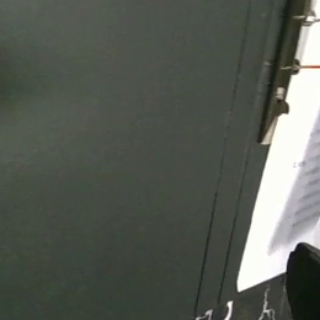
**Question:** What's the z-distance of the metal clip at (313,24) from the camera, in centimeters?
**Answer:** 26.6 centimeters

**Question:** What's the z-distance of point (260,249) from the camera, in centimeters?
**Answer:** 32.6 centimeters

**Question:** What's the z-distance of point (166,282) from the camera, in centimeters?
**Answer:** 27.8 centimeters

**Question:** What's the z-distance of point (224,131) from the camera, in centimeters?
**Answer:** 26.1 centimeters

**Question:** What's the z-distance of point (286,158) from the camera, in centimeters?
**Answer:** 30.5 centimeters

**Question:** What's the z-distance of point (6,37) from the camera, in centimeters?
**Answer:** 17.0 centimeters

